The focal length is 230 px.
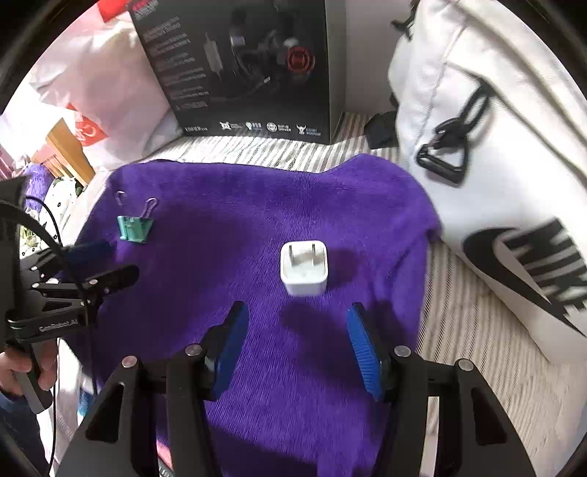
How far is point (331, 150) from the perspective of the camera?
22.3 centimetres

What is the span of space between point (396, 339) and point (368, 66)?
275mm

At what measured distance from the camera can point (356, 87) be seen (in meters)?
0.223

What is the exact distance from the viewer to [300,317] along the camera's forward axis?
0.145 m

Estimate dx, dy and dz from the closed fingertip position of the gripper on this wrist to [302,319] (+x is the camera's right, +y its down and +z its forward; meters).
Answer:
(0.001, 0.009, 0.015)

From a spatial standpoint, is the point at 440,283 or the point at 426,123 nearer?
the point at 426,123

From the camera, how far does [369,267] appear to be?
151 millimetres

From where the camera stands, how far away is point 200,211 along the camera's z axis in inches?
7.62

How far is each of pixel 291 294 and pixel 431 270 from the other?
10.9cm

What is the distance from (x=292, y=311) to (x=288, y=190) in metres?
0.087

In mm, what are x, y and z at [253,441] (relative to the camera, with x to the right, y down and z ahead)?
(-30, 127, 107)

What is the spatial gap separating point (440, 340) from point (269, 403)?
12.5cm

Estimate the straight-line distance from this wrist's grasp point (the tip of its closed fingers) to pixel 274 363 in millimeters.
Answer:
41

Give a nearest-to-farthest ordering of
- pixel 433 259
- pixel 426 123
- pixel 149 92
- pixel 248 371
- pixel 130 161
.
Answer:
pixel 426 123
pixel 248 371
pixel 433 259
pixel 149 92
pixel 130 161

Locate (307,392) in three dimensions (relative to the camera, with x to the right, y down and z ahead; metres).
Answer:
(0.006, 0.090, 0.122)

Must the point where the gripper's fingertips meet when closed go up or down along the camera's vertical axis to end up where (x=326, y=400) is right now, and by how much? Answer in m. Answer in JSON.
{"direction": "down", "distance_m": 0.058}

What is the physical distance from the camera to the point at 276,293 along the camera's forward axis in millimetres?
154

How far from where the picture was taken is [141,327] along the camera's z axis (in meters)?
0.149

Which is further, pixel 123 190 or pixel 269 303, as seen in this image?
pixel 123 190

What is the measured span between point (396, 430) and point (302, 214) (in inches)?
6.00

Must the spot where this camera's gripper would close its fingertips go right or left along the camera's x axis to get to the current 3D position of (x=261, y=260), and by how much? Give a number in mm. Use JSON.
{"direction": "left", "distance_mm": 29}

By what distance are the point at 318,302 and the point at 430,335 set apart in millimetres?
86

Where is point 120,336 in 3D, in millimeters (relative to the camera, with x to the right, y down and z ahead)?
(-162, 79, 146)

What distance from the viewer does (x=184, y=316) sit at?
0.152 metres

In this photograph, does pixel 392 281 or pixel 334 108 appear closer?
pixel 392 281

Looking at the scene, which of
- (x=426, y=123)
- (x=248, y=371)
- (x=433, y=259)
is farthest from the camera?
(x=433, y=259)

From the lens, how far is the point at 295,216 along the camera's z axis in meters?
0.174
